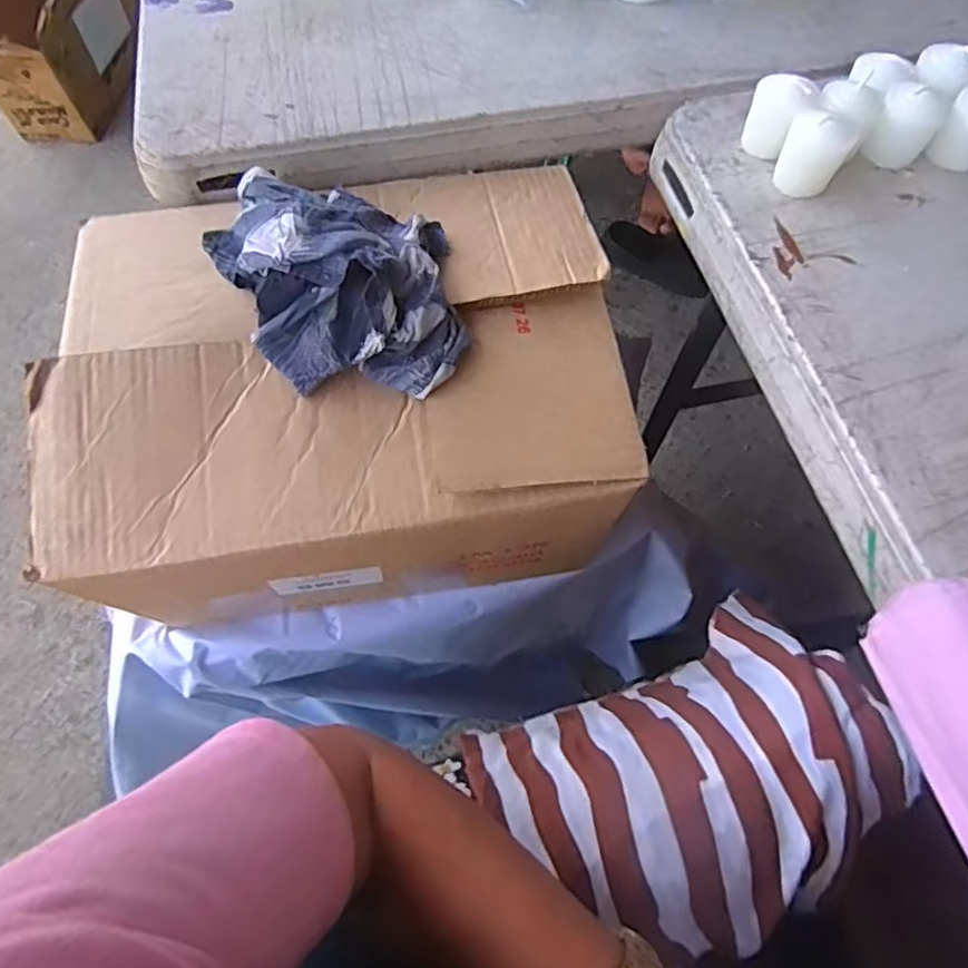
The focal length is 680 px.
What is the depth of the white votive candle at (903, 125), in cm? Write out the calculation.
Edge pixels: (923, 83), (883, 170)
Actual span ≈ 6.2 cm
Span in pixels = sqrt((923 - 883)^2 + (170 - 83)^2) = 96 px
Distance = focal length * actual span / span in pixels = 680 * 6.2 / 96 = 43.9 cm
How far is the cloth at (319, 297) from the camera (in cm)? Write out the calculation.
Edge pixels: (202, 248), (450, 248)
Actual span ≈ 15.4 cm
Span in pixels = 450 - 202 = 248 px
Distance = focal length * actual span / span in pixels = 680 * 15.4 / 248 = 42.2 cm
